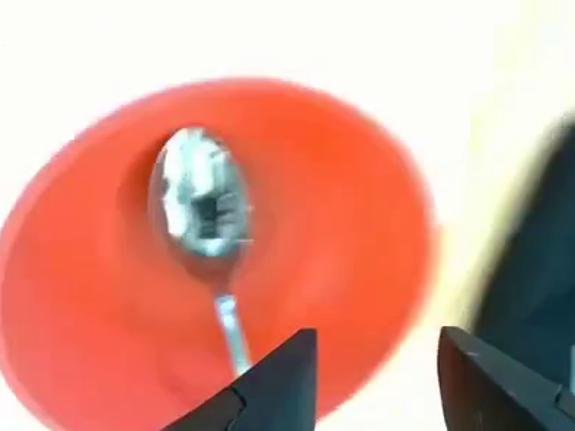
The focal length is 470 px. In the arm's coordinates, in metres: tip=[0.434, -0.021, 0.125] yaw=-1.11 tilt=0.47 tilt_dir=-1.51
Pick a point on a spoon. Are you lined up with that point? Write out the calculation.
Spoon: at (203, 204)
Going straight down, the gripper lands at: (254, 199)
Error right in the image ≈ -0.021 m
Error up in the image ≈ 0.004 m
Image right, in the arm's axes = (cos(yaw), sin(yaw)) = (cos(-1.11), sin(-1.11)) = (0.445, -0.896)
Image up, in the arm's axes = (-sin(yaw), cos(yaw)) = (0.896, 0.445)
Move = error right × image right + error up × image up = -0.021 × (0.445, -0.896) + 0.004 × (0.896, 0.445) = (-0.006, 0.021) m
Target = tip + move = (0.434, -0.021) + (-0.006, 0.021) = (0.428, 0.000) m
Distance to move = √((-0.006)² + 0.021²) = 0.022 m
Lined up (within 0.02 m)? 0.022 ≥ 0.02, so no
